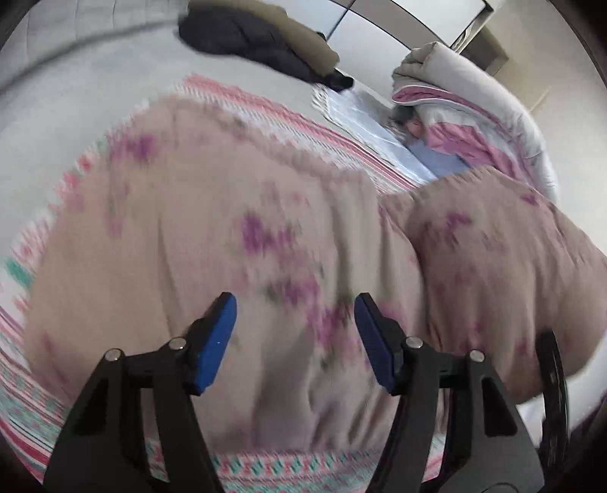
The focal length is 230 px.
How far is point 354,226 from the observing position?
0.663 feet

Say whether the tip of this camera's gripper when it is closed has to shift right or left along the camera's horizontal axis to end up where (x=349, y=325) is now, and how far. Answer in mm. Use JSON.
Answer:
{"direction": "right", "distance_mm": 36}

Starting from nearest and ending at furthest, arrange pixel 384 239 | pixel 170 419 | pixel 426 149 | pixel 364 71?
pixel 170 419
pixel 384 239
pixel 426 149
pixel 364 71

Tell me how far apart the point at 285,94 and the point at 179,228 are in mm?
457

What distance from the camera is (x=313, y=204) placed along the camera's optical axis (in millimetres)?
185

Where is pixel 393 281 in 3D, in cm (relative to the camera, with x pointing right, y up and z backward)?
(8.4, -3.5, -18.3)

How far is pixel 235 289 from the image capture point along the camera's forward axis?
0.125 meters

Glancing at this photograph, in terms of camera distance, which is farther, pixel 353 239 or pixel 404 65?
pixel 404 65

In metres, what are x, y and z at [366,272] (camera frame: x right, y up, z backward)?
(0.059, -0.026, -0.182)

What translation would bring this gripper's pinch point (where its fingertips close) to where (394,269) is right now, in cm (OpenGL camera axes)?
(8.8, 0.9, -5.9)

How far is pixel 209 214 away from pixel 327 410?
142 mm

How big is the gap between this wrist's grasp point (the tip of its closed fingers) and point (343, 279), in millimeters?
47

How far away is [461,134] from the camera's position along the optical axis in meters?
0.479

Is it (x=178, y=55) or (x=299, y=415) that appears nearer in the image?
(x=299, y=415)

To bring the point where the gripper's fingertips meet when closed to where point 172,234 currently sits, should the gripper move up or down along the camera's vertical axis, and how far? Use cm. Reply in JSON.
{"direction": "up", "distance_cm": 3.8}

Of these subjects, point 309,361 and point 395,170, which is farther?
point 395,170

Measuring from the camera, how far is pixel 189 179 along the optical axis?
149 millimetres

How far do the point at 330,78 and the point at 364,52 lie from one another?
4.222 feet

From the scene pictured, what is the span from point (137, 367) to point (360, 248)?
177 mm

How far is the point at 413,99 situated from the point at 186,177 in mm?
658

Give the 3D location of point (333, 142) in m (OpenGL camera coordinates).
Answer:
(0.076, 0.189, -0.424)

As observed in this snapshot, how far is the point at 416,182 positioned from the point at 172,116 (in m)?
0.598

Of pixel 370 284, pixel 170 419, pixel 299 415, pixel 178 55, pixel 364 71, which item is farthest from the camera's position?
pixel 364 71

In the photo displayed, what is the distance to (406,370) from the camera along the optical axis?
0.221ft

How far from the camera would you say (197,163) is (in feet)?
0.515

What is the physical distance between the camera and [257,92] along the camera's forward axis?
1.317 ft

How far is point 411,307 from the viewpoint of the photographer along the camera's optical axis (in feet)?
0.578
